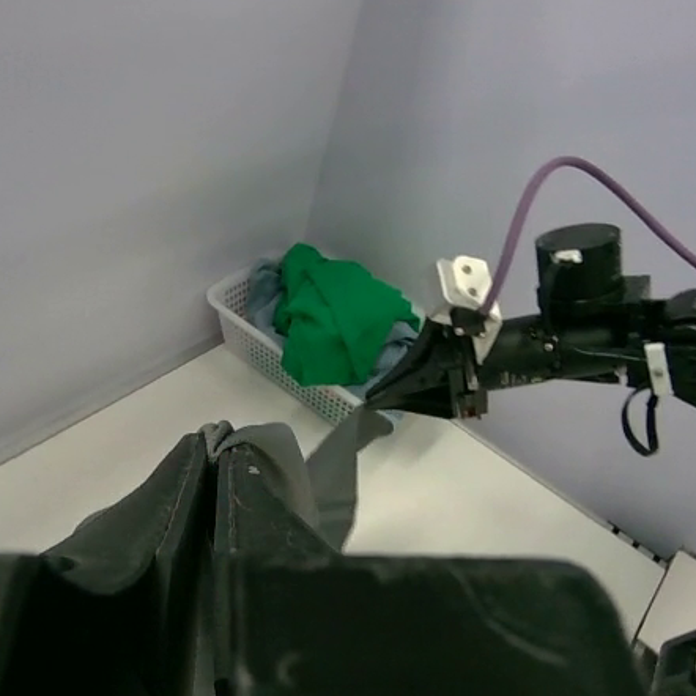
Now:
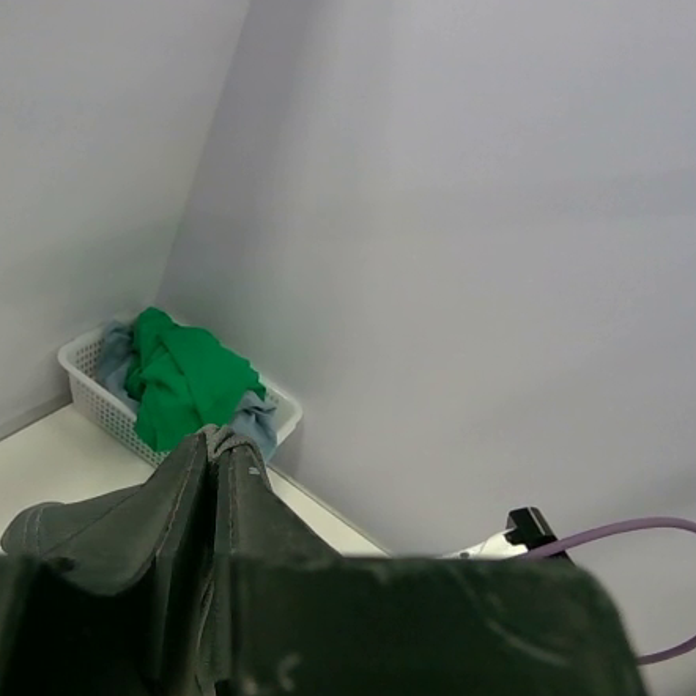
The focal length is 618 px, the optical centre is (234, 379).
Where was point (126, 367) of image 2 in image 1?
[275, 304]
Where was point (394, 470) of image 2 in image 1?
[571, 407]
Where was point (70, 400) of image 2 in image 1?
[221, 340]
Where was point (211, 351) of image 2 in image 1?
[360, 283]
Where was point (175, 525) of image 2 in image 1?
on the gripper
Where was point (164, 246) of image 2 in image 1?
[311, 178]
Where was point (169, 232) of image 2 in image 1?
[315, 162]
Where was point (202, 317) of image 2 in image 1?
[353, 250]
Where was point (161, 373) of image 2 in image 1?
[306, 306]
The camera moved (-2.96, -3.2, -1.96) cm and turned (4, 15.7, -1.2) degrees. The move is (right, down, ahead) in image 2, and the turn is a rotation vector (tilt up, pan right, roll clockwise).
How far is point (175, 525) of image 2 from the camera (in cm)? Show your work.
Same point in image 1: it moves with the camera, so can't triangulate
Estimated depth ≈ 10.2 cm
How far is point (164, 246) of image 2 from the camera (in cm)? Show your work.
Same point in image 1: (311, 178)
Lens distortion: small
With the camera's turn undone = (311, 178) rotated by (-4, -15.7, 1.2) degrees = (144, 224)
Disparity in y = 224 - 246 = -22 px
Pixels from centre = 224 - 379 = -155 px
Depth = (focal length * move down - pixels from centre * move ahead) / disparity = (618 * (-3.2) - (-155) * (-1.96)) / (-22) = (-1977.6 - 303.8) / (-22) = -2281.4 / (-22) = 103.7 cm
